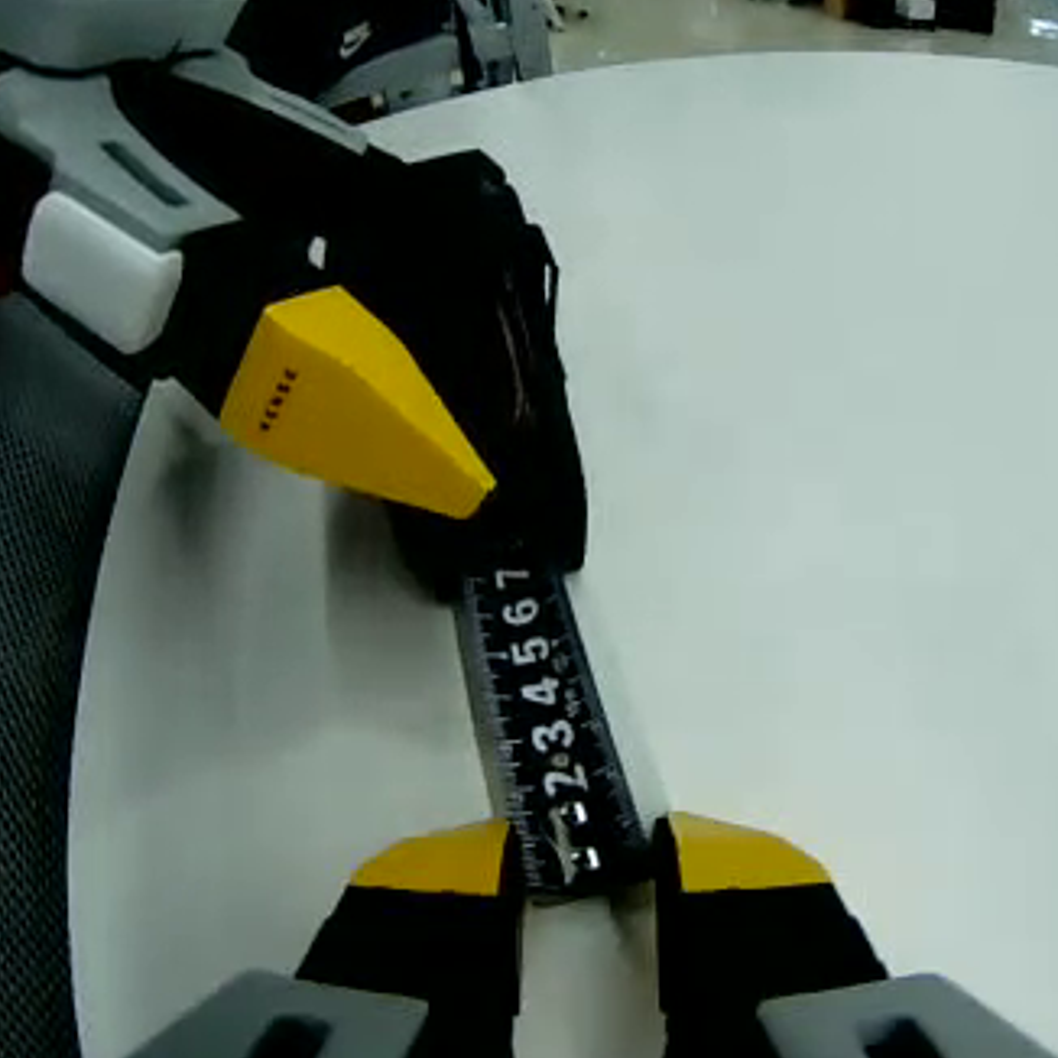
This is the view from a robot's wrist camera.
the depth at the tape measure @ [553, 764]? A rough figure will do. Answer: Maybe 12 centimeters.
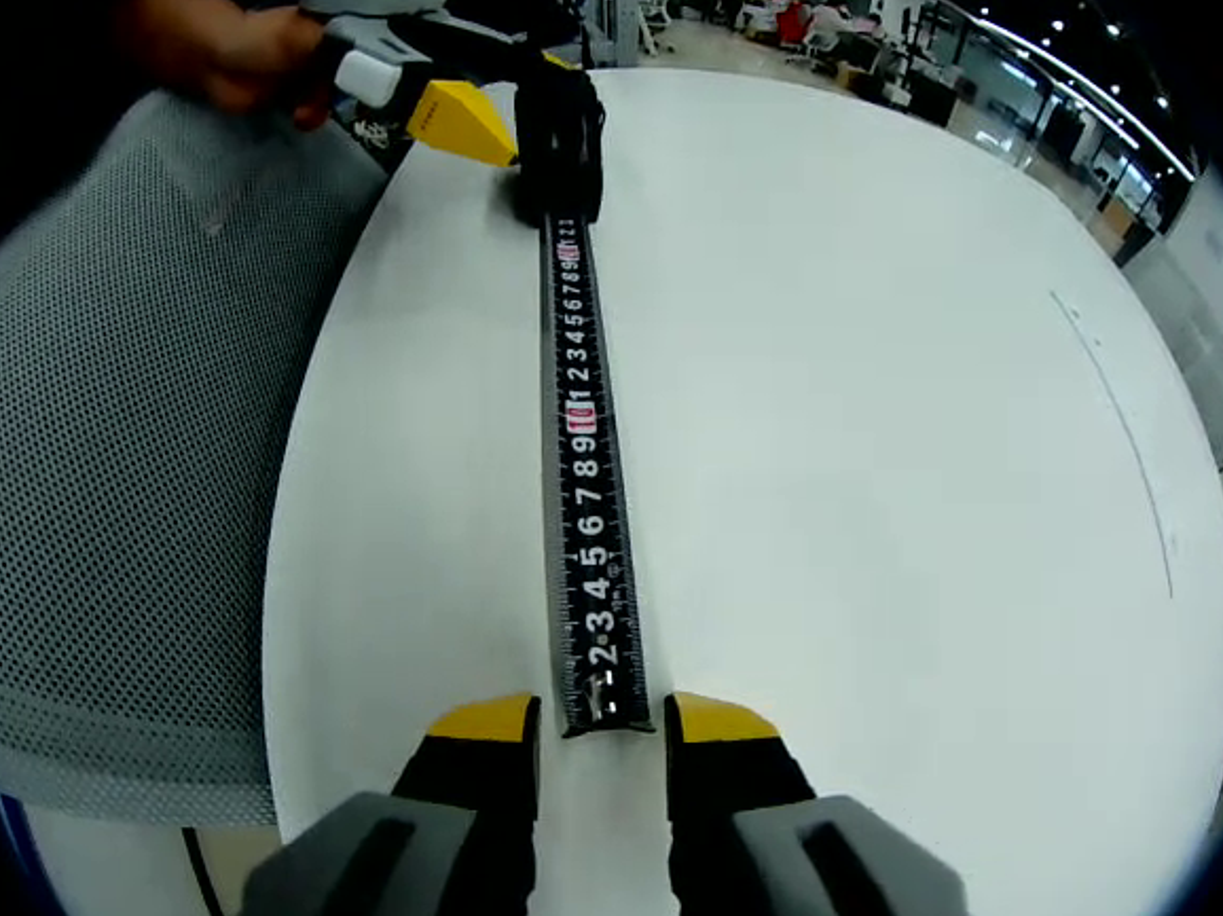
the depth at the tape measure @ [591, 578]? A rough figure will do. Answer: Maybe 13 centimeters.
